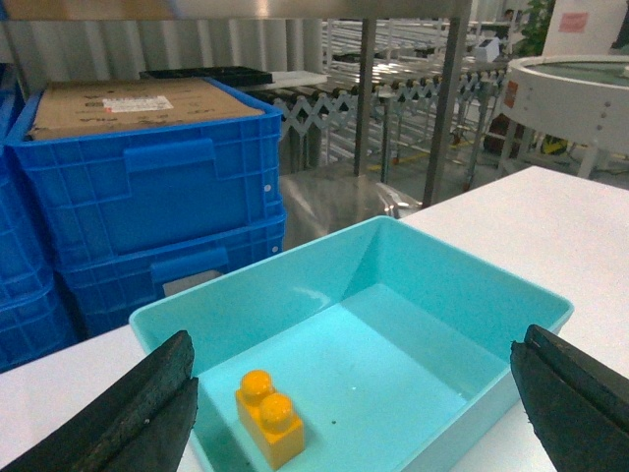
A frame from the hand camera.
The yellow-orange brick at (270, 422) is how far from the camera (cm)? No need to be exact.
30 centimetres
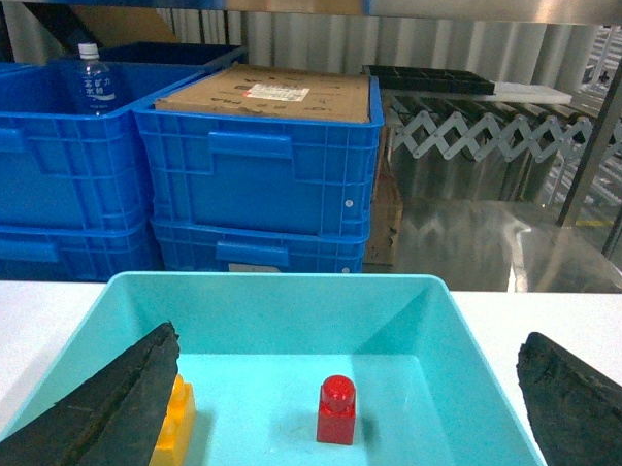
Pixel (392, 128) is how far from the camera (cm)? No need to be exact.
136 centimetres
